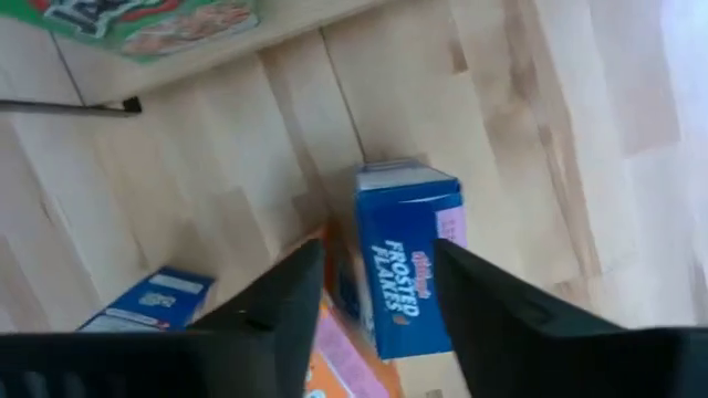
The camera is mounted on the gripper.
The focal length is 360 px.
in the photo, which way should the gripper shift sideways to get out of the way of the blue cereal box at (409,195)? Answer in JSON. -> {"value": "left"}
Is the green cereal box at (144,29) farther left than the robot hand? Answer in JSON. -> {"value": true}
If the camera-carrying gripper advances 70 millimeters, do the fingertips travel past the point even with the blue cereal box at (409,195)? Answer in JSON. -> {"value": true}
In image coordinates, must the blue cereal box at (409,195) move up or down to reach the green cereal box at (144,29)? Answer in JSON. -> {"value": "up"}
